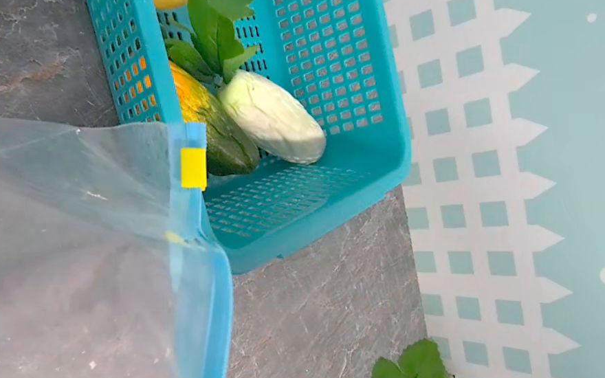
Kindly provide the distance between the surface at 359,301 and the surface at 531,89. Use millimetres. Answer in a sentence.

My estimate is 301mm.

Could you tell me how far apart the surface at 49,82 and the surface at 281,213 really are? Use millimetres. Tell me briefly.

183mm or so.

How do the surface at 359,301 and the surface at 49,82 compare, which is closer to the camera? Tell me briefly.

Closer: the surface at 49,82

